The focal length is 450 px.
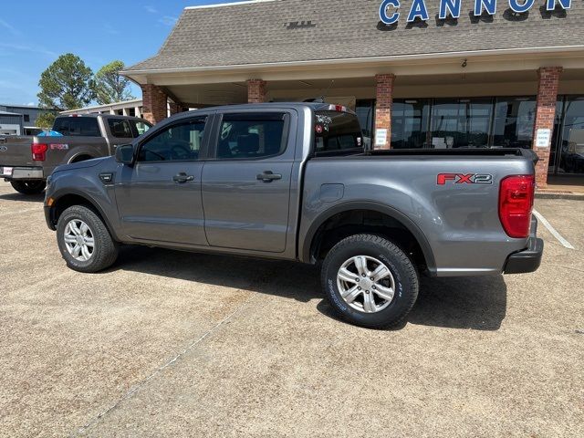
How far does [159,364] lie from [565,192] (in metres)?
10.8

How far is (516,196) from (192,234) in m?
2.85

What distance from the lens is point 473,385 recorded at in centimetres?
284

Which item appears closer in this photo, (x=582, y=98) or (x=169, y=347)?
(x=169, y=347)

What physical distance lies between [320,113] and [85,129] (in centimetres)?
813

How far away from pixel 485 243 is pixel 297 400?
68.7 inches

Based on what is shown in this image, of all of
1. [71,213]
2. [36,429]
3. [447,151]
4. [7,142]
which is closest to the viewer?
[36,429]

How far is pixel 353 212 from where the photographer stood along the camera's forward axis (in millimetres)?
3752

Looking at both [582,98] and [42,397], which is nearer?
[42,397]

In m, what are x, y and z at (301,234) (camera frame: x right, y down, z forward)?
(0.08, 0.13, 3.84)

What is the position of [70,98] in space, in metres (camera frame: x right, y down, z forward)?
(-32.33, -17.66, 65.06)

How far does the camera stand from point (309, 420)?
251cm

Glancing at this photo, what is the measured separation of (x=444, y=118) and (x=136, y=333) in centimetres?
1414

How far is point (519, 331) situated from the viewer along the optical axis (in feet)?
11.9

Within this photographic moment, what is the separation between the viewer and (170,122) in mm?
4445

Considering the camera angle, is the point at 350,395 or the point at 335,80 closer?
the point at 350,395

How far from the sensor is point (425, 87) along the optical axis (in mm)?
14711

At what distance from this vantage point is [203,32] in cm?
1490

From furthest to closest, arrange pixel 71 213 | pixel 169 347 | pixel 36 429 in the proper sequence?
pixel 71 213 → pixel 169 347 → pixel 36 429

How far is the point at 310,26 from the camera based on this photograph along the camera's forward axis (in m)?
13.6

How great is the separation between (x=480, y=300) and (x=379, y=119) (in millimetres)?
8327

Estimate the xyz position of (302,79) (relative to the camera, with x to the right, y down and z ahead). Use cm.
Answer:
(29, -389, 1244)

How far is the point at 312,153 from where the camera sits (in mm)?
3875
